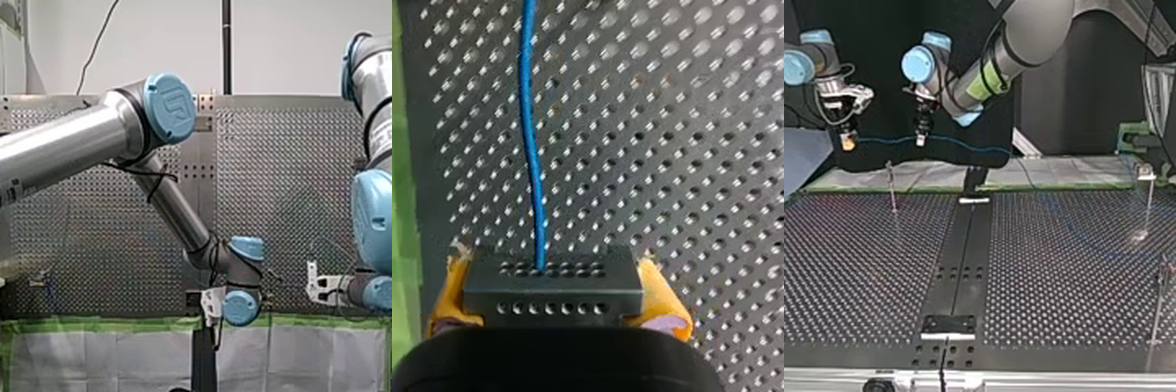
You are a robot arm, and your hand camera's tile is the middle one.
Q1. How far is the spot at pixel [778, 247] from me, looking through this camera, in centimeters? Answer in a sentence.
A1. Seen from the camera, the spot at pixel [778, 247] lies at a depth of 37.3 cm.

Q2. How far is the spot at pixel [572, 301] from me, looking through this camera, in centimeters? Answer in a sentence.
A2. Seen from the camera, the spot at pixel [572, 301] lies at a depth of 11.0 cm.

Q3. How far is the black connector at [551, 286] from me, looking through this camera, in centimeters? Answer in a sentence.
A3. Seen from the camera, the black connector at [551, 286] lies at a depth of 11.1 cm.

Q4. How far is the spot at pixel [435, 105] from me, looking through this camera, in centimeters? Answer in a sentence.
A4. Seen from the camera, the spot at pixel [435, 105] lies at a depth of 37.0 cm.

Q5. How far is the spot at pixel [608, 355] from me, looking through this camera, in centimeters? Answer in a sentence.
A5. Seen from the camera, the spot at pixel [608, 355] lies at a depth of 7.9 cm.

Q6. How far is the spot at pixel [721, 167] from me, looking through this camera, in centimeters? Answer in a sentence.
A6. Seen from the camera, the spot at pixel [721, 167] lies at a depth of 35.9 cm.

